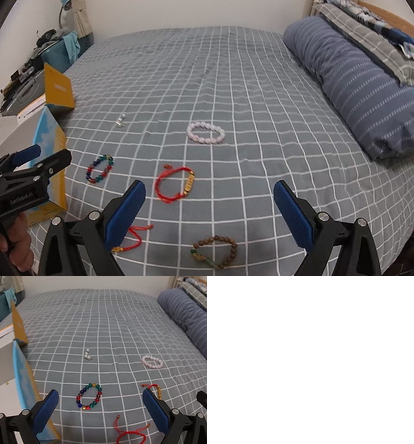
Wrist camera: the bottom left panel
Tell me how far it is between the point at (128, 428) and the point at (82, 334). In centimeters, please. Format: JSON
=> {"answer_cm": 37.9}
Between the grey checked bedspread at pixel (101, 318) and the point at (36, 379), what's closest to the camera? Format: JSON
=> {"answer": "point at (36, 379)"}
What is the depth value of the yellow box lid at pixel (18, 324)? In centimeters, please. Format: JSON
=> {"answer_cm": 23.5}
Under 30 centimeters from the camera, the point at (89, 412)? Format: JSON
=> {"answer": true}
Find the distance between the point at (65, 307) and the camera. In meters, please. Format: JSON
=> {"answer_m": 0.643}
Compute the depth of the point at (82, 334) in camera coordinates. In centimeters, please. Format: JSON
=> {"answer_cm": 42.5}
